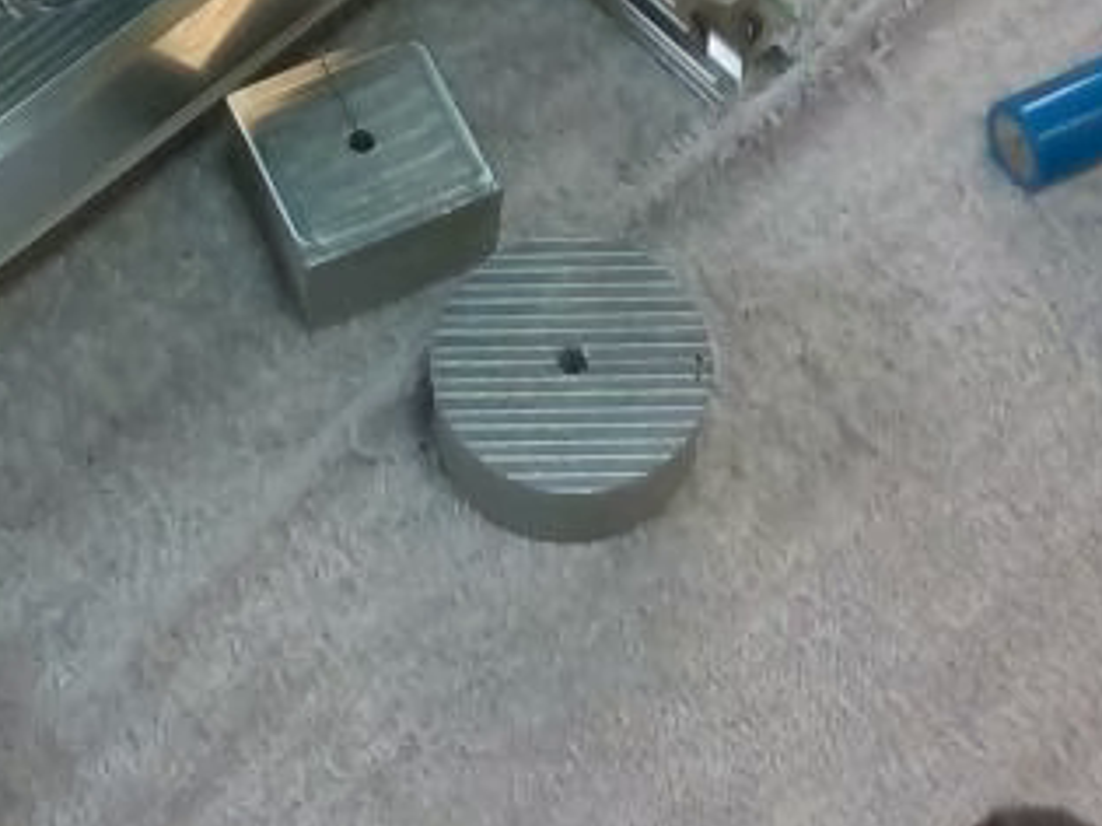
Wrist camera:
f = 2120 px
To blur out the small square metal block near (351, 180) for privacy, which half of the image can stay sharp, right or left? right
Reading the image from its top edge downward, does the small square metal block near (351, 180) come after the round ribbed metal disc? no
To wedge a folded napkin into the gap between the small square metal block near (351, 180) and the round ribbed metal disc, which side of the round ribbed metal disc should it go against, from the camera's view: right or left? left
Sweeping upward from the bottom border of the picture, would the round ribbed metal disc be reached after the small square metal block near (351, 180)? no
